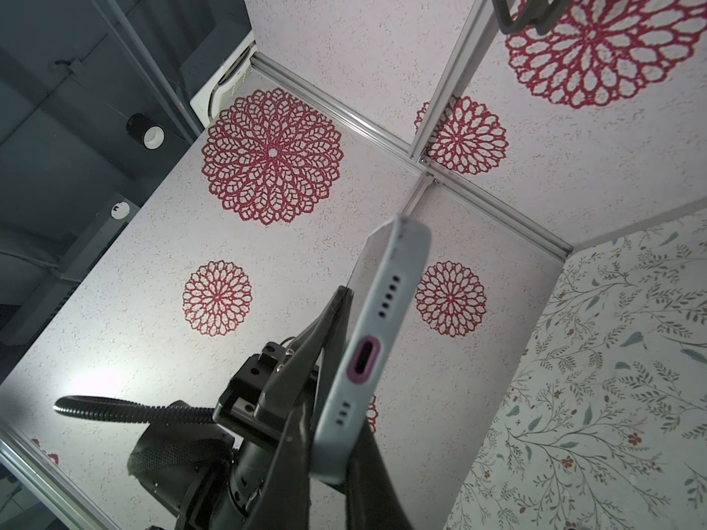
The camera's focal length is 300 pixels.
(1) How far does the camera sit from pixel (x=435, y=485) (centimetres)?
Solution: 65.6 centimetres
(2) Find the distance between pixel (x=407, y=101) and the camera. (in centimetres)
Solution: 66.3 centimetres
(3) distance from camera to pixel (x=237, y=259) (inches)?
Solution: 28.2 inches
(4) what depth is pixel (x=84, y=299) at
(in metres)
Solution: 0.667 metres
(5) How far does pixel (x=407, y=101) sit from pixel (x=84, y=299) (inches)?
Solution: 34.6 inches
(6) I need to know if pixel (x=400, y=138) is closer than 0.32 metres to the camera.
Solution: no
